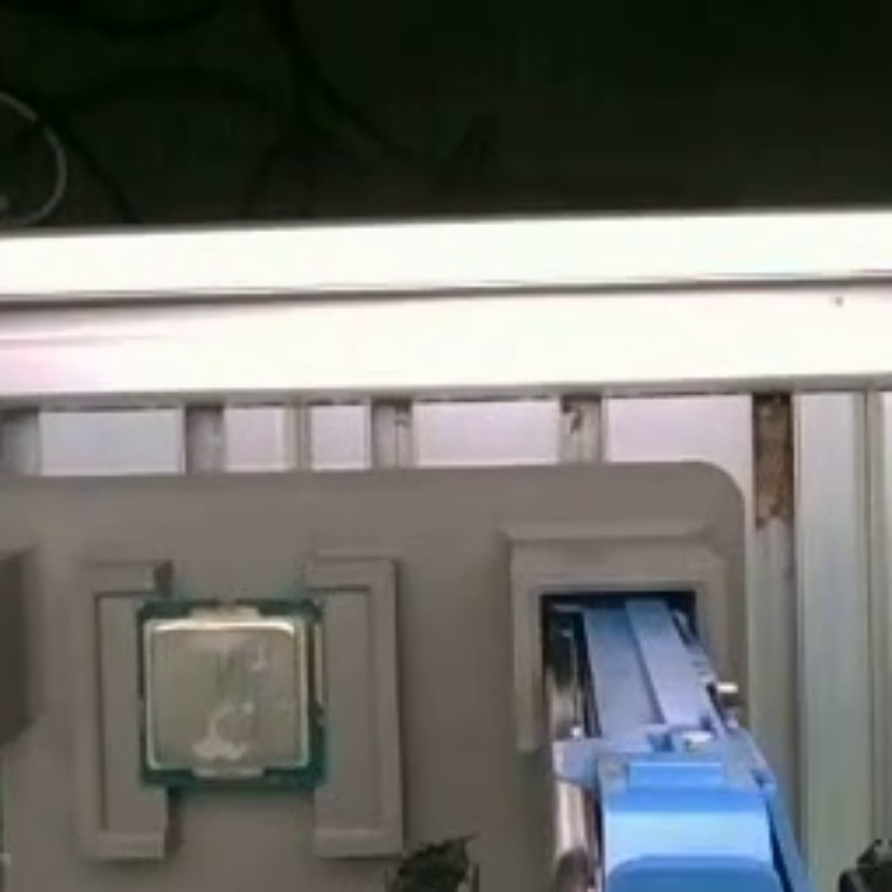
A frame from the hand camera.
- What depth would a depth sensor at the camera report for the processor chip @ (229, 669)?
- Around 27.2 centimetres
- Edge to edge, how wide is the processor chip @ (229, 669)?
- Around 3.5 centimetres
